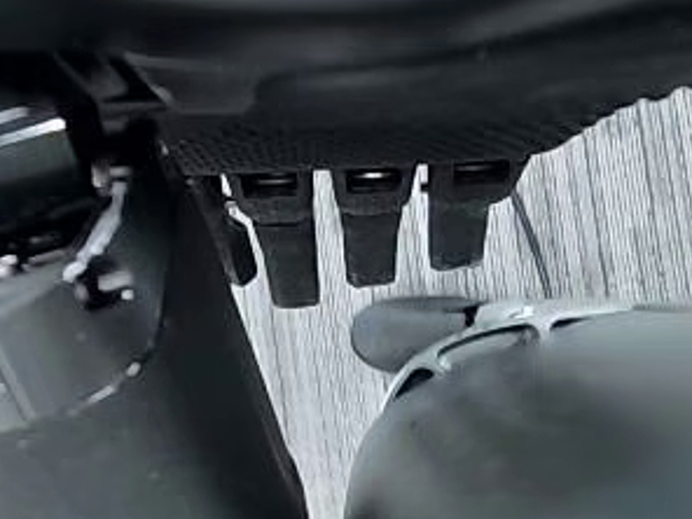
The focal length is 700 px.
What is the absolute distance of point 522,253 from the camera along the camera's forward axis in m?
0.597

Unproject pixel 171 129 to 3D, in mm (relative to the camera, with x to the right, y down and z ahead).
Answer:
(-15, -11, 63)

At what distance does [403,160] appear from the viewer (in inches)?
3.03

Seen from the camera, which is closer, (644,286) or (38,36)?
(38,36)

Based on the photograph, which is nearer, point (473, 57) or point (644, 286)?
point (473, 57)

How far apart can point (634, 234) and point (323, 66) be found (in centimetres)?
57.6

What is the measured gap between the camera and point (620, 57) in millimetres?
58

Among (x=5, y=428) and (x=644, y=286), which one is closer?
(x=5, y=428)

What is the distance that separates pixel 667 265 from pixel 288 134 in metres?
0.571

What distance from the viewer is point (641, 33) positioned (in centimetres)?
5.5

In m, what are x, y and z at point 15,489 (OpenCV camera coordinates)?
(-0.030, 0.021, 0.059)

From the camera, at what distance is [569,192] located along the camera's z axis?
1.962 feet

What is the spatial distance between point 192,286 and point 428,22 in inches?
1.16

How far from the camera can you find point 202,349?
0.213ft

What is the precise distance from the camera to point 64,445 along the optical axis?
58 millimetres

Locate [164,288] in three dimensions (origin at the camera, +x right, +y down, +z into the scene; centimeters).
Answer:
(-1.6, 0.3, 6.0)

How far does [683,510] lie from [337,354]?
1.815 ft

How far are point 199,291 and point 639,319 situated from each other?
9.2 cm

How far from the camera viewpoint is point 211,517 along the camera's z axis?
0.068 metres

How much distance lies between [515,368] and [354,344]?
0.471m

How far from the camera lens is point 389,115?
64 mm
